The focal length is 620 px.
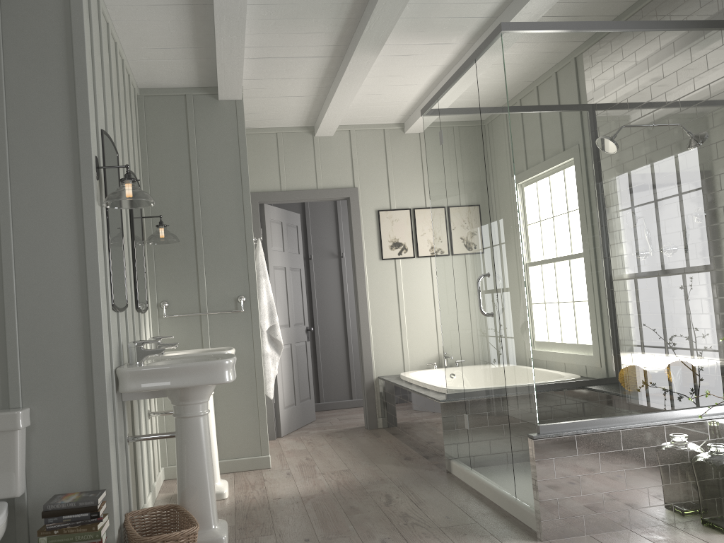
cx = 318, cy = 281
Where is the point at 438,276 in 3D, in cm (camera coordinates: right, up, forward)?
(77, 3, 402)

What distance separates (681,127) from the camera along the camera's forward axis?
3.02 meters

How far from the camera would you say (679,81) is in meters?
3.03

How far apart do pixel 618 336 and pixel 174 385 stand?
2061 mm

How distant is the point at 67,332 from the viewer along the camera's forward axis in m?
2.65

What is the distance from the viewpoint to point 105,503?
2.59 meters

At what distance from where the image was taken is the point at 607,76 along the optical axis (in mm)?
2980

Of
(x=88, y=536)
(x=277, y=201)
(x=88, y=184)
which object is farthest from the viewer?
(x=277, y=201)

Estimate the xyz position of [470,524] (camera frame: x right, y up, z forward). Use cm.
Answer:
(74, -118, 304)

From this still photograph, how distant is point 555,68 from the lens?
2.95 metres

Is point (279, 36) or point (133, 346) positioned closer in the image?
point (133, 346)

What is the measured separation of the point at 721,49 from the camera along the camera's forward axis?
3076 millimetres

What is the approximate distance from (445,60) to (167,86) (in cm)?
199

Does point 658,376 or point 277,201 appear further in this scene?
point 277,201

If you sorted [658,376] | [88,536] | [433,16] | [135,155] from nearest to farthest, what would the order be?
[88,536], [658,376], [433,16], [135,155]

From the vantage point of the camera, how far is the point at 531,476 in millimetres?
2932

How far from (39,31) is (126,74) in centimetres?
132

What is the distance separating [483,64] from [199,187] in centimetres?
223

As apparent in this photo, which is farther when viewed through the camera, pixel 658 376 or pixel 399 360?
pixel 399 360

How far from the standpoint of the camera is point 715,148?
120 inches

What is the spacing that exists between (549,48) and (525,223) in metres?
0.85

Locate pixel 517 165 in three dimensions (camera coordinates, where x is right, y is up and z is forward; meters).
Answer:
(0.92, 0.53, 2.89)

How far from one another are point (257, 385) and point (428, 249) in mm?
2211
